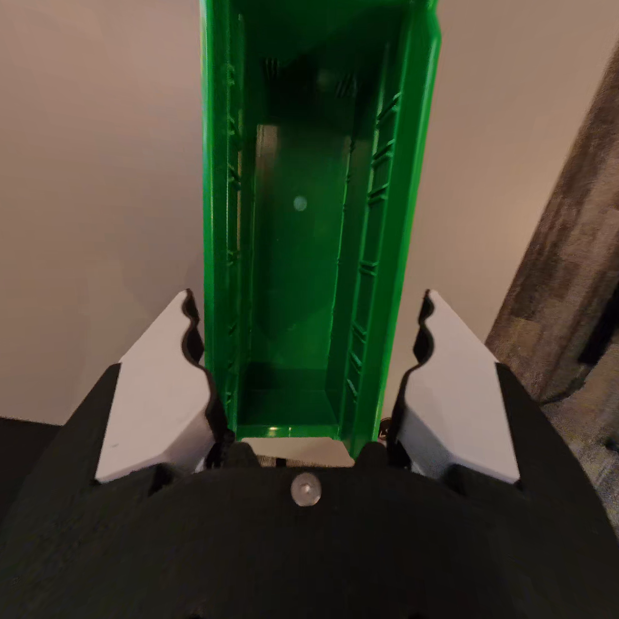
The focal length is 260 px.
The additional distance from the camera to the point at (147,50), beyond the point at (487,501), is 6.2 inches.
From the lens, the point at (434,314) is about 4.2 inches away.
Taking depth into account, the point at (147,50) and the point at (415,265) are 11.7 inches apart.
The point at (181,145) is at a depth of 8.9 inches.
